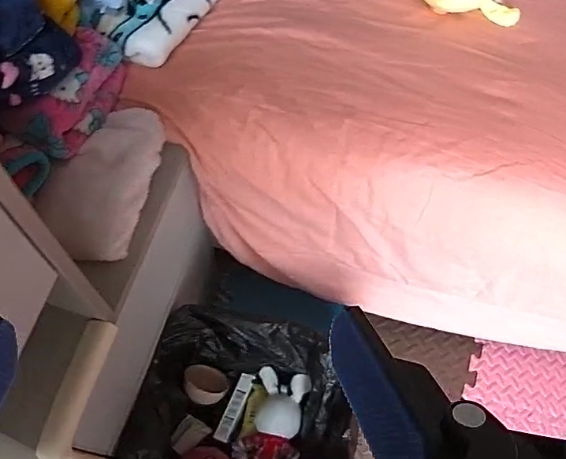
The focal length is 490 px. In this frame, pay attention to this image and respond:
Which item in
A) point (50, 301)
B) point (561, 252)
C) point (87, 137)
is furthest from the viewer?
point (561, 252)

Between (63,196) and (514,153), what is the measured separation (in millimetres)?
626

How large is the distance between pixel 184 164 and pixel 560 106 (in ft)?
2.012

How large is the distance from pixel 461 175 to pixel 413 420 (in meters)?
0.608

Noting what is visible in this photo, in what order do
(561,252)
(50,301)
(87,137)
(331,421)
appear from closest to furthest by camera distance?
(50,301) → (87,137) → (561,252) → (331,421)

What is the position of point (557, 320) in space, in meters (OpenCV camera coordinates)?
(0.520, 0.172, 0.787)

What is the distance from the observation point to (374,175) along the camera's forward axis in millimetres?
660

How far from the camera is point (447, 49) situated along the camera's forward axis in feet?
2.420

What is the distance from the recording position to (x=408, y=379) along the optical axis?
9.4 centimetres

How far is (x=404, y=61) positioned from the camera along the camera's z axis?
720 millimetres

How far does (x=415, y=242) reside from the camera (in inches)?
28.35

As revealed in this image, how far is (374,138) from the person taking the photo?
65.3cm

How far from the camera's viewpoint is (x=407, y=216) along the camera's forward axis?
68.7 cm

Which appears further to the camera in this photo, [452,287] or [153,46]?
[452,287]

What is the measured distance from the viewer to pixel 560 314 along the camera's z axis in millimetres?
773

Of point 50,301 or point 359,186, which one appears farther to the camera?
point 359,186

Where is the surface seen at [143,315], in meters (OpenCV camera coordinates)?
(-0.194, 0.124, 0.659)

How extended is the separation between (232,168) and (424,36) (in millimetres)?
400

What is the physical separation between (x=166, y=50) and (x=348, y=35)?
29.7 centimetres

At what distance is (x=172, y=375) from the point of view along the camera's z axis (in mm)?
786

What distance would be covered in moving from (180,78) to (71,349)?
0.415m

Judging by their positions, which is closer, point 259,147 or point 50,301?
point 50,301

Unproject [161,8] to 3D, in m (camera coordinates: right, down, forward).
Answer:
(-0.179, -0.346, 0.681)
